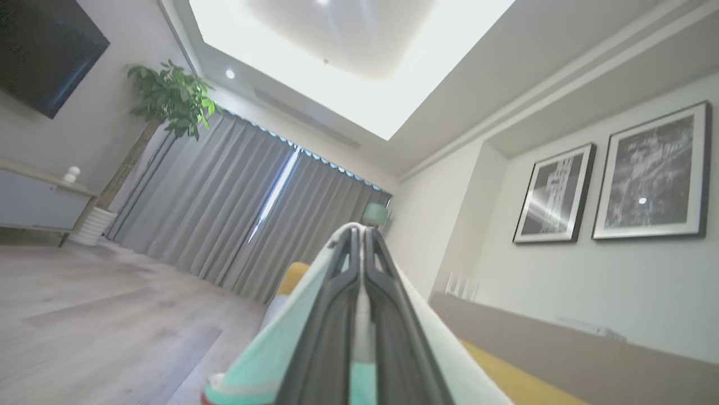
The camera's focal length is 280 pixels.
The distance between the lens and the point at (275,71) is 114in.
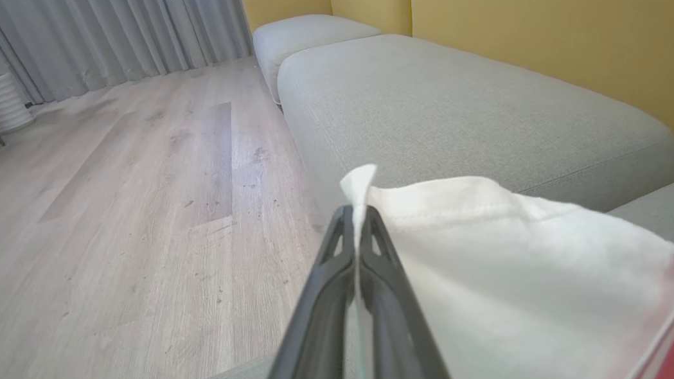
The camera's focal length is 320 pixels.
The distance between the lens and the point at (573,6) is 24in.
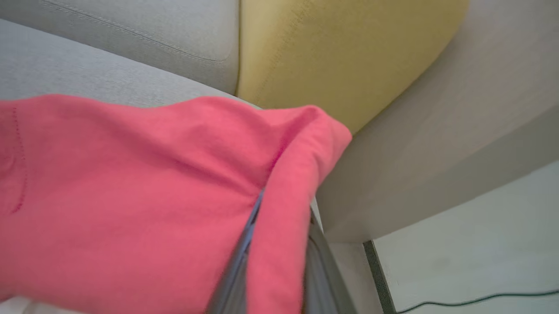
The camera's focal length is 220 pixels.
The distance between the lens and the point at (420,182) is 17in.
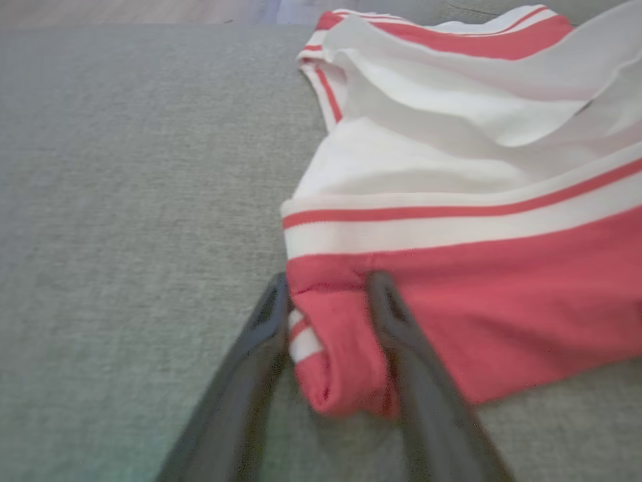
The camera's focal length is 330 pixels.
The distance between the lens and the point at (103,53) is 7in.
